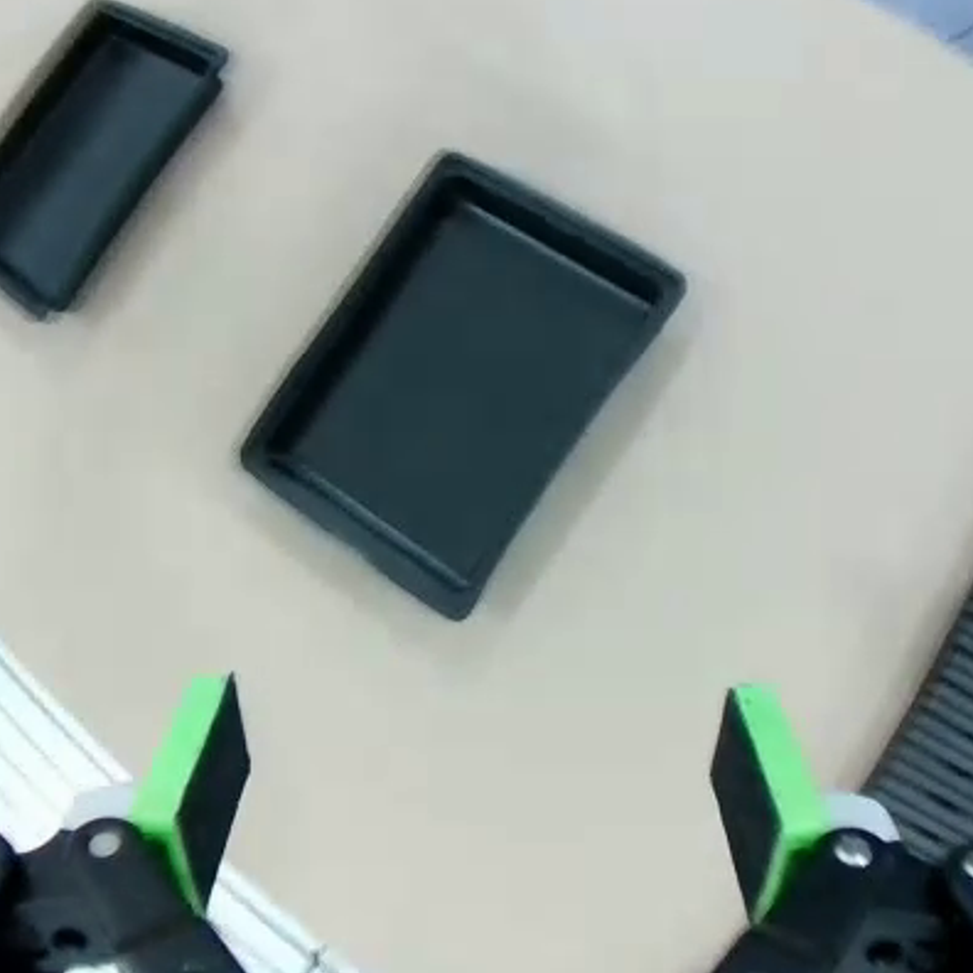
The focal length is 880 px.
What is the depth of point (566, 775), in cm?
39.4
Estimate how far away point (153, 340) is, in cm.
47.0
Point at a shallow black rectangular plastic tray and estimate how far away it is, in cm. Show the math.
Location: (431, 409)
Edges: (346, 541), (569, 210)
Span in the image = sqrt((569 - 346)^2 + (541 - 210)^2) = 399 px
Actual span: about 18.7 cm
Depth = focal length * actual span / span in the image = 880 * 18.7 / 399 = 41.2 cm
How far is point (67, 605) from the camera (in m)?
0.456
